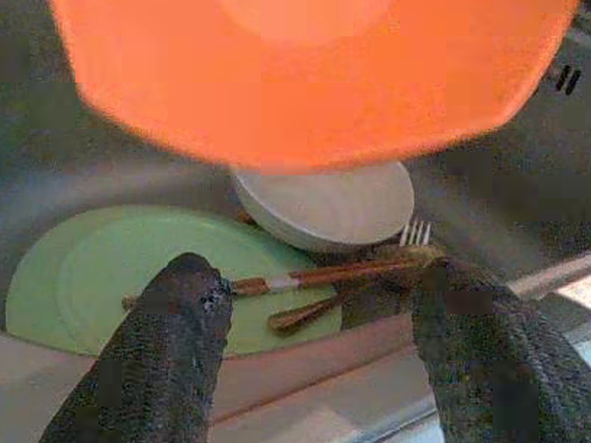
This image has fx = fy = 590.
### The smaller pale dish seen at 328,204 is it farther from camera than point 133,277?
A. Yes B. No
A. Yes

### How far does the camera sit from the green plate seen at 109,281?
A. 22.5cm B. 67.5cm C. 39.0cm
C. 39.0cm

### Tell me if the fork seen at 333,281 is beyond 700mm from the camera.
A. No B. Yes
A. No

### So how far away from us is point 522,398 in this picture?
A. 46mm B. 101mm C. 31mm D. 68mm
D. 68mm

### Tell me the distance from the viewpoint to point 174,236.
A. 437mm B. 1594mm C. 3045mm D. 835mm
A. 437mm

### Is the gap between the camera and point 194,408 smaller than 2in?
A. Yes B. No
B. No

